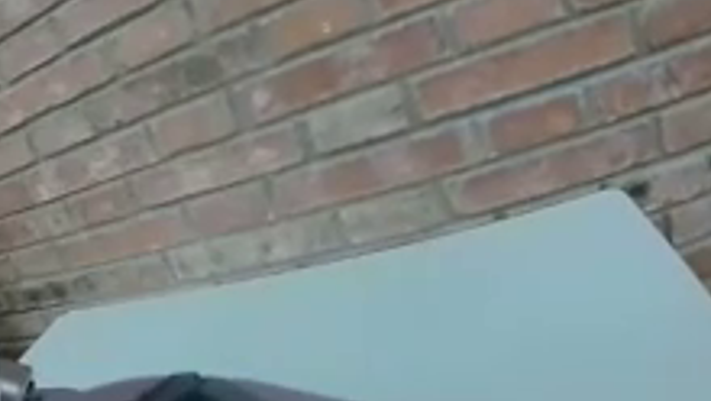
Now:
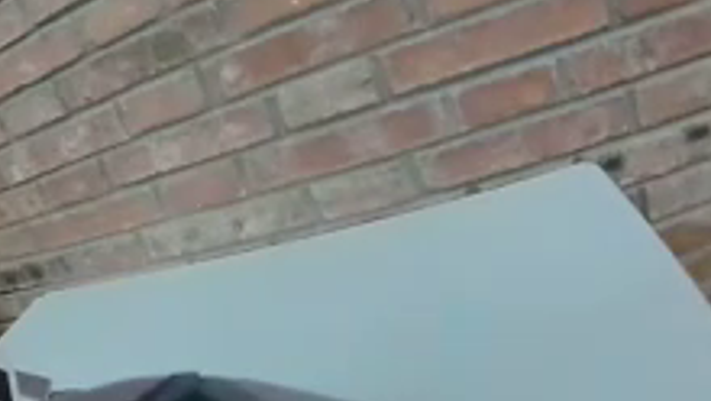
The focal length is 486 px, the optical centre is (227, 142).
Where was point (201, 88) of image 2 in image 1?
[232, 112]
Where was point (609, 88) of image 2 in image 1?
[635, 116]
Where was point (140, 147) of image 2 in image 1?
[169, 169]
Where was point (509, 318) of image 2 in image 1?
[538, 343]
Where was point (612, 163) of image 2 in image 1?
[637, 189]
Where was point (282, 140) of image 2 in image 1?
[312, 165]
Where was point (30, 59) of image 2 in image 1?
[61, 80]
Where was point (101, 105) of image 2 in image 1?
[131, 126]
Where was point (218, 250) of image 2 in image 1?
[245, 272]
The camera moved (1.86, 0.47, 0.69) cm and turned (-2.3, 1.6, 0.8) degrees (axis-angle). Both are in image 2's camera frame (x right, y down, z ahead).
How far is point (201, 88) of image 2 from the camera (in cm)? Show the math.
Match in image 1: (232, 112)
Lens distortion: small
Corrected for the turn = (232, 112) rotated by (2.3, -1.6, -0.8) degrees = (218, 92)
Shift in x = 218 - 201 = 17 px
Pixels from centre = 218 - 227 = -9 px
Depth = (focal length * move right - pixels from centre * move ahead) / shift = (486 * 1.86 - (-9) * 0.69) / 17 = (903.96 - (-6.21)) / 17 = 910.17 / 17 = 53.5 cm
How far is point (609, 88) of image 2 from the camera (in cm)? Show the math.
Match in image 1: (635, 116)
Lens distortion: too large to triangulate
Depth by eye ≈ 41.5 cm
